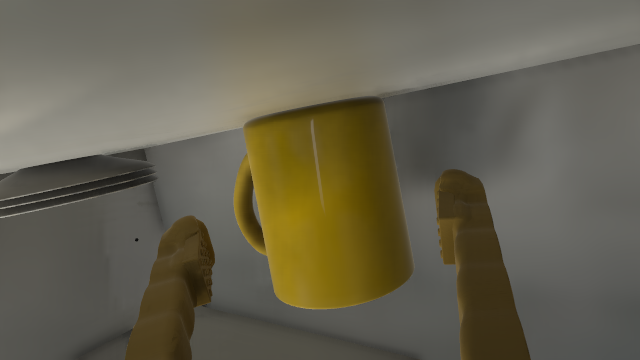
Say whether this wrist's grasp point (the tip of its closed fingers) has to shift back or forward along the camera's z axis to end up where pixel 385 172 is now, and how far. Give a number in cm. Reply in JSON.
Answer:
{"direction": "forward", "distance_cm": 1.9}

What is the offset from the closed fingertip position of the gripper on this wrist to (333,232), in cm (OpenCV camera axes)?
(0.6, 0.7, 0.9)

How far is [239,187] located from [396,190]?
0.338ft

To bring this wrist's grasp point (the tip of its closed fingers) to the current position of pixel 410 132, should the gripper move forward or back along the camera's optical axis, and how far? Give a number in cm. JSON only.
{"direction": "forward", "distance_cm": 11.7}

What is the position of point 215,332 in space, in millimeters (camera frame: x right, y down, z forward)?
(-117, 170, 443)

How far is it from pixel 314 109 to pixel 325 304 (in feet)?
0.30

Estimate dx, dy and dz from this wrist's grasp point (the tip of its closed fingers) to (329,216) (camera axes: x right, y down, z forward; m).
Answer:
(0.004, 0.000, 0.008)

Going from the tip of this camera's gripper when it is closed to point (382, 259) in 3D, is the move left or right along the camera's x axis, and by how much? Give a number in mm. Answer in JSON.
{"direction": "right", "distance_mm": 29}

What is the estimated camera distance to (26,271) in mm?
414

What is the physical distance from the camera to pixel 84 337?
45.3 cm

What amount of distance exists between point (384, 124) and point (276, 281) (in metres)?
0.10

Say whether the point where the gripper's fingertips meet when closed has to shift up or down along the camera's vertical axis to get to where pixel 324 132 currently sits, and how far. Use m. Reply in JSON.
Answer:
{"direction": "up", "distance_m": 0.038}

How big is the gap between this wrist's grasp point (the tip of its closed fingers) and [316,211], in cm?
0.9

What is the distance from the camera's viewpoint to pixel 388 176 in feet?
0.64

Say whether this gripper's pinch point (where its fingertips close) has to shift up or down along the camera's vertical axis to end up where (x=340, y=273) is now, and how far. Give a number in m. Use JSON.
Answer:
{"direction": "down", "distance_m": 0.027}

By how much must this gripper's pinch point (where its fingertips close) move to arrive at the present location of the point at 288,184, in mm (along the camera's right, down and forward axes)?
(-15, -15, 10)

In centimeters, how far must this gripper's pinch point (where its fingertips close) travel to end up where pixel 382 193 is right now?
3.5

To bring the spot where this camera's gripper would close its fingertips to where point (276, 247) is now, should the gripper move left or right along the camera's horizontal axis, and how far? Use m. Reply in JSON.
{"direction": "left", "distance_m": 0.022}

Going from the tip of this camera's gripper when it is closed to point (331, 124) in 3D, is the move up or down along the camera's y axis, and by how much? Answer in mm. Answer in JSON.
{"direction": "up", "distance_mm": 42}

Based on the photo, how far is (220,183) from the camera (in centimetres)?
43.9
